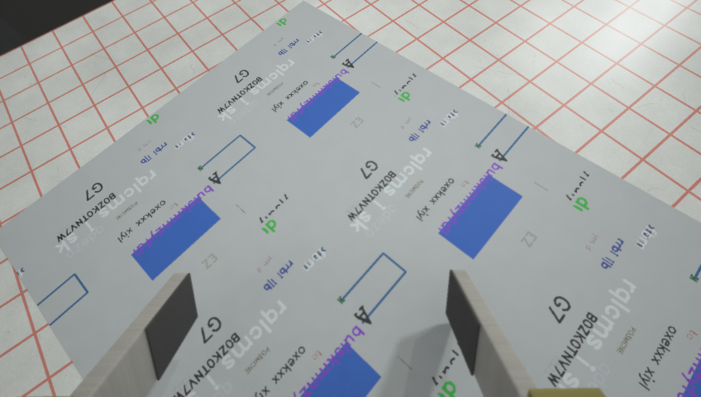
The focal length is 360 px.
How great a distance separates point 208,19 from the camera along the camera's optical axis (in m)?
0.228

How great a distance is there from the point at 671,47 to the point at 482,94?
0.105m

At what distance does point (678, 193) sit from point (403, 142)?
0.392 feet

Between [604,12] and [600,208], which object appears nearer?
[600,208]

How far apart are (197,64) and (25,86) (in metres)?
0.106

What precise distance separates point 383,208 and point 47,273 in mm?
153

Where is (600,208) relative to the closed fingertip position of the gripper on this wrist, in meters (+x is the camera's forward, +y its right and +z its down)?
(0.020, 0.118, -0.031)

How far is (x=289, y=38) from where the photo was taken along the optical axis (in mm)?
214

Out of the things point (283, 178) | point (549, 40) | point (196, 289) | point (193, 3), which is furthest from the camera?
point (193, 3)

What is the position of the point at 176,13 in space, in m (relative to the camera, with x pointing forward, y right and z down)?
(0.233, -0.114, -0.121)

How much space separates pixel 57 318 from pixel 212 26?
0.589ft

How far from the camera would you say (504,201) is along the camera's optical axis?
0.157 meters

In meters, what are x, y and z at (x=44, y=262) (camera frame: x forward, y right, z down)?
(0.161, -0.139, 0.029)

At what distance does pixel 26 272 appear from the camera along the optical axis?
6.29 inches

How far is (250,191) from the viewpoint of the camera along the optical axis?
16.9cm

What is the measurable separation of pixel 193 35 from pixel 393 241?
182mm

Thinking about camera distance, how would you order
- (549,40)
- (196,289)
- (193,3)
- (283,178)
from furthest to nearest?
(193,3)
(549,40)
(283,178)
(196,289)

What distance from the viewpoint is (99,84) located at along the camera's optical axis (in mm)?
209

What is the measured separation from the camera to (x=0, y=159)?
0.190 meters

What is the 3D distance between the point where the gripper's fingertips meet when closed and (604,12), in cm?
22.3

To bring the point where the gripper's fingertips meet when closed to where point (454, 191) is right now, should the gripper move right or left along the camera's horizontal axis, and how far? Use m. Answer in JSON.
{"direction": "right", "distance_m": 0.058}

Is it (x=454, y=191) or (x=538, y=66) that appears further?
(x=538, y=66)

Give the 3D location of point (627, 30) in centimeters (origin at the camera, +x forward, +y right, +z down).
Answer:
(19.6, 15.3, -9.3)

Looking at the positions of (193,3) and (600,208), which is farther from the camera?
(193,3)

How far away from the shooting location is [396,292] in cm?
14.3

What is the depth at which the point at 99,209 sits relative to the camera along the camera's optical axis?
0.171 meters
